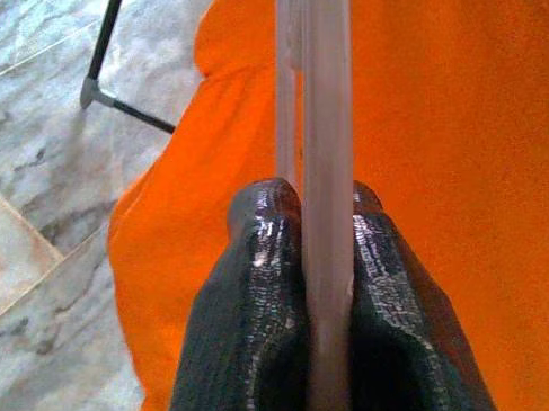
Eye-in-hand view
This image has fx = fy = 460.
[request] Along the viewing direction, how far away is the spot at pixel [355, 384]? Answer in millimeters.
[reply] About 62 millimeters.
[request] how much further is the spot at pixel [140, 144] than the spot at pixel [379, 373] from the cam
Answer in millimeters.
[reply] I'd say 793 millimeters.
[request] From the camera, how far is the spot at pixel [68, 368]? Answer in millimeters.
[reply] Maybe 709 millimeters.
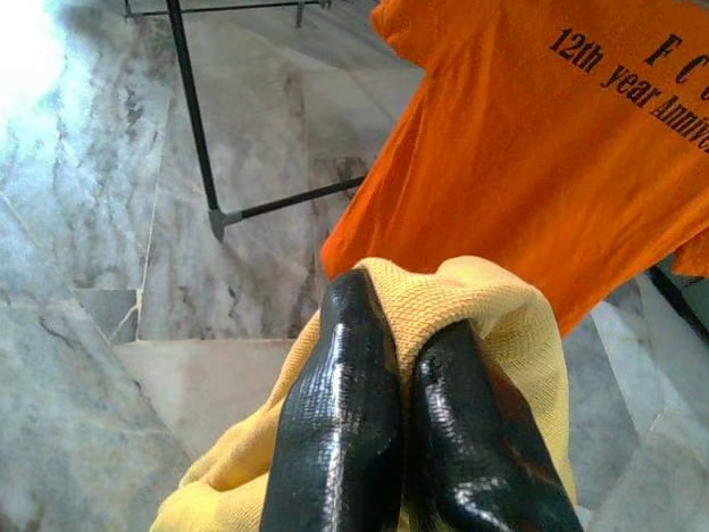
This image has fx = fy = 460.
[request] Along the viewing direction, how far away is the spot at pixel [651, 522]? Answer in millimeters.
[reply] About 836 millimeters.
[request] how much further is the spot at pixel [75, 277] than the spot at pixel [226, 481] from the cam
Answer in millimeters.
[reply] I'd say 669 millimeters.
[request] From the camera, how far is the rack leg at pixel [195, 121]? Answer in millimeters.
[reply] Maybe 741 millimeters.
